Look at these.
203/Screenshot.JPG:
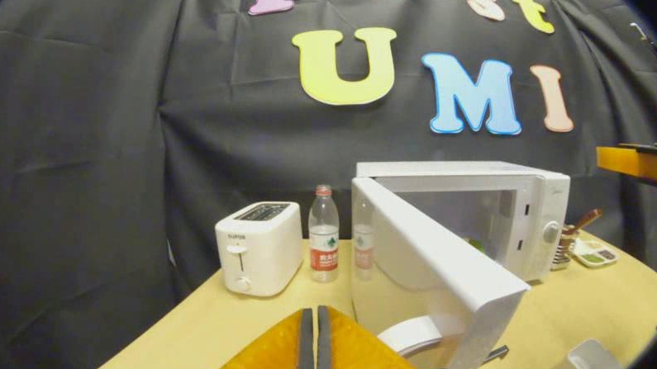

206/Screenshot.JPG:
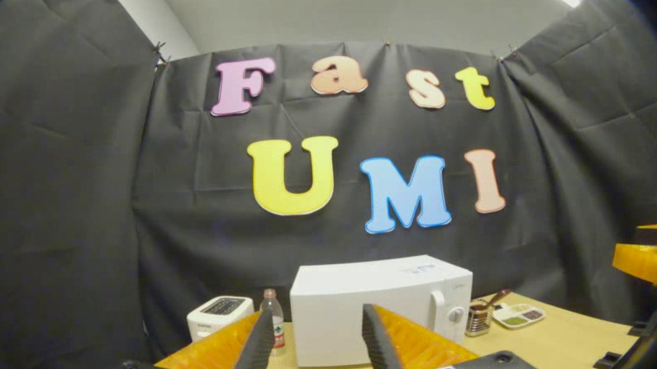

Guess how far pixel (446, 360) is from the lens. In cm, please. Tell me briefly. The camera is 7.2 cm from pixel (446, 360).
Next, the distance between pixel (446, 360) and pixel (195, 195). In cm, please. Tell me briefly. Approximately 102.9 cm.
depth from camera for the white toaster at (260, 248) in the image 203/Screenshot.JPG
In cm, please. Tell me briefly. The depth is 47.2 cm.
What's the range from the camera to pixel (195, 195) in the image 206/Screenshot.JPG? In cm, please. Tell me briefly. Roughly 93.4 cm from the viewpoint.
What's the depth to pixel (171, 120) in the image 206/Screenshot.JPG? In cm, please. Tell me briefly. Approximately 99.7 cm.
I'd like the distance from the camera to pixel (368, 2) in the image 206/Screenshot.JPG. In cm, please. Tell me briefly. About 178.2 cm from the camera.
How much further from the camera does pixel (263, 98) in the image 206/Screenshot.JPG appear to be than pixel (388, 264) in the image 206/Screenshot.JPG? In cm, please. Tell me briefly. Pixel (263, 98) in the image 206/Screenshot.JPG is 30.6 cm farther back.
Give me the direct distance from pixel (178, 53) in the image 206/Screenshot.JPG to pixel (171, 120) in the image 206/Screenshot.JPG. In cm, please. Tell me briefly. Around 145.9 cm.
